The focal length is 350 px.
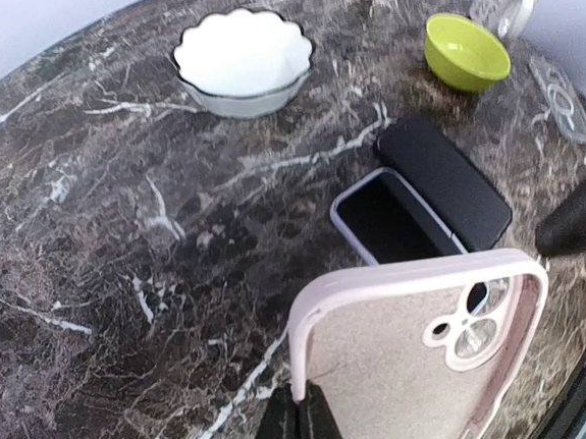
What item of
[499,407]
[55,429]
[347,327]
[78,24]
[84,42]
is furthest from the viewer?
[78,24]

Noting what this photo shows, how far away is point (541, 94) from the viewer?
399 millimetres

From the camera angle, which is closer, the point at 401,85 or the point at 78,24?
the point at 401,85

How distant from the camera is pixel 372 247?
0.28 meters

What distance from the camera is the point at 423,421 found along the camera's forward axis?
4.11 inches

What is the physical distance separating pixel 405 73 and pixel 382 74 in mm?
30

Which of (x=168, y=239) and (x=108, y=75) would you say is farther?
(x=108, y=75)

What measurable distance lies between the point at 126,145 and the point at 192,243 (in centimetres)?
12.5

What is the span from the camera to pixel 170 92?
33.6 centimetres

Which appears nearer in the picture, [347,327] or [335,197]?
[347,327]

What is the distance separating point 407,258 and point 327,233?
69mm

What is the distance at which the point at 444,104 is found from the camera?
0.36 meters

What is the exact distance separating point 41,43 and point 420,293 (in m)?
0.56

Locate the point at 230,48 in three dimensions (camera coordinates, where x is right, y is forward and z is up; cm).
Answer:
(-6.8, 34.8, 18.7)

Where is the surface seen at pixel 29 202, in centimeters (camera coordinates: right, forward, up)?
(-26.0, 27.6, 1.6)

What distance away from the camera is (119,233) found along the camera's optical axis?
274 mm

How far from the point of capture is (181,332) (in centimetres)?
24.9

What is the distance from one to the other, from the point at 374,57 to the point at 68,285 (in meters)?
0.40

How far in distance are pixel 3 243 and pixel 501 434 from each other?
1.618ft

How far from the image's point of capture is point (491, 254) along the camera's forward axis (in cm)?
8.3

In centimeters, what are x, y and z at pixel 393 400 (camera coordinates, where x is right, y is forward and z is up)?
(3.2, 9.7, -5.7)

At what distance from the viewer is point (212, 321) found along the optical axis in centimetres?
25.5

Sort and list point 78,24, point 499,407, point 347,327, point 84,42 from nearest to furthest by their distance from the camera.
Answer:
point 347,327, point 499,407, point 84,42, point 78,24
